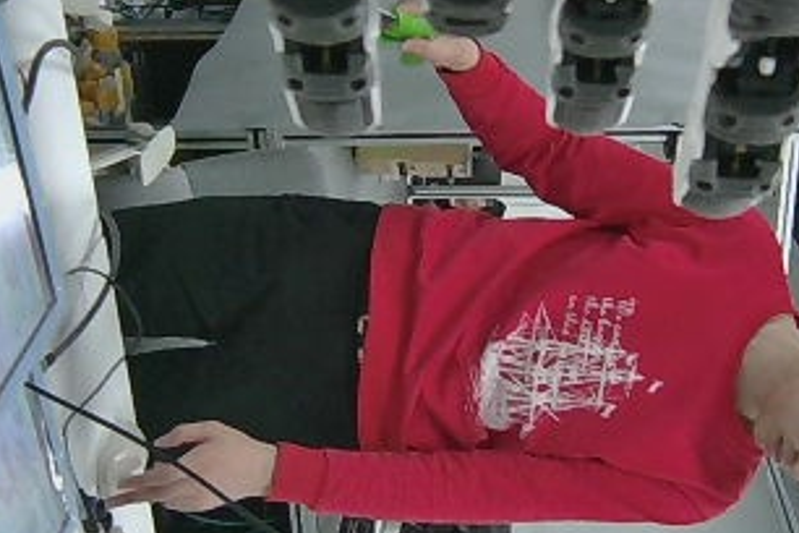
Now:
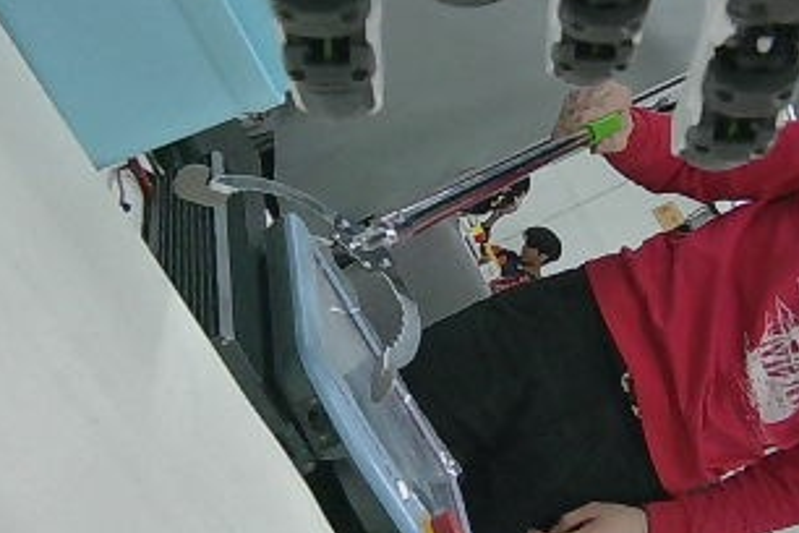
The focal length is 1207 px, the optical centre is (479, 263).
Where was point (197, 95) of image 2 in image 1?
out of view
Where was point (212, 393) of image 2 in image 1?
out of view
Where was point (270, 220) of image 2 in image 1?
out of view
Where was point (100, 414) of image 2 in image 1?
out of view
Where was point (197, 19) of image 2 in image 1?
out of view
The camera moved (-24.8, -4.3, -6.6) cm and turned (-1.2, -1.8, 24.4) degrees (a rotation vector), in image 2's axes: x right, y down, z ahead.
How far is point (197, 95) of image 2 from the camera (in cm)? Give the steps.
Match in image 1: out of view, so can't triangulate
Depth ≈ 50.6 cm
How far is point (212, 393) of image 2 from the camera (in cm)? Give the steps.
Match in image 1: out of view, so can't triangulate
Depth ≈ 55.0 cm
